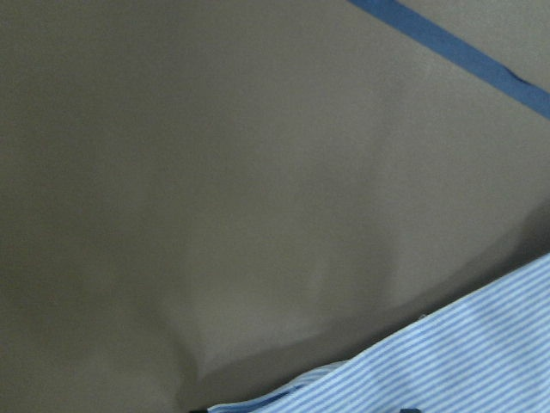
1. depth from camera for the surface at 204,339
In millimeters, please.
I'd say 157 millimetres.
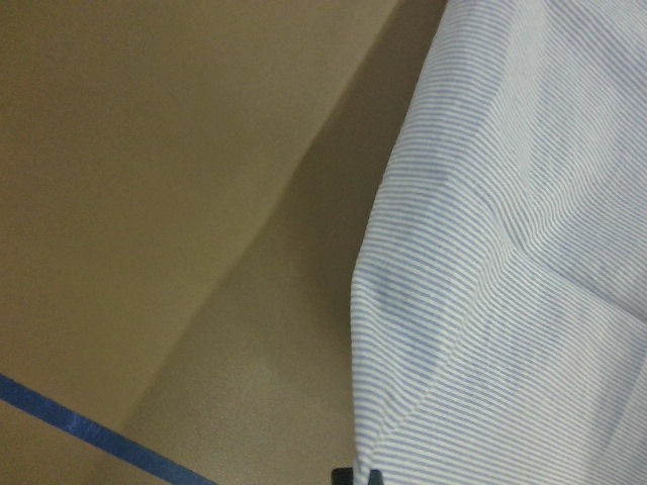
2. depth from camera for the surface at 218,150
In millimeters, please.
I'd say 205 millimetres.
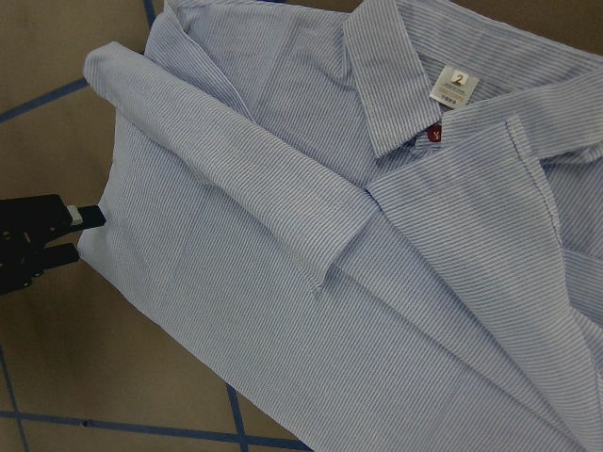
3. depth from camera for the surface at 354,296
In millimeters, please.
I'd say 336 millimetres.
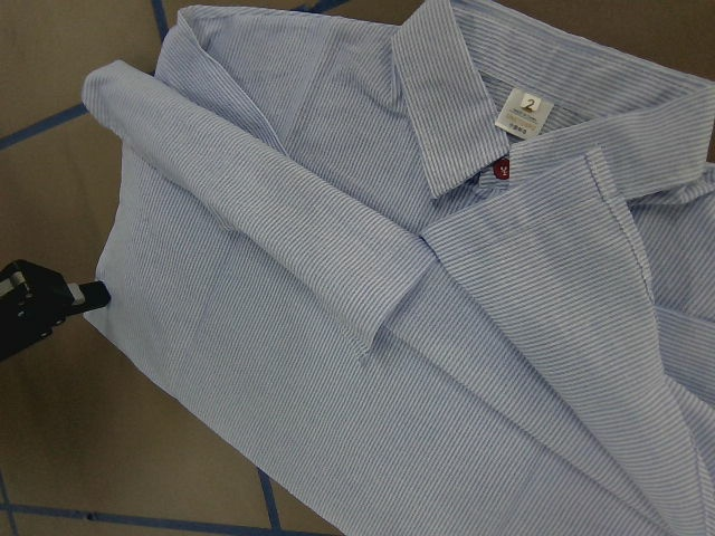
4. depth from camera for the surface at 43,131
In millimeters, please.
I'd say 481 millimetres.
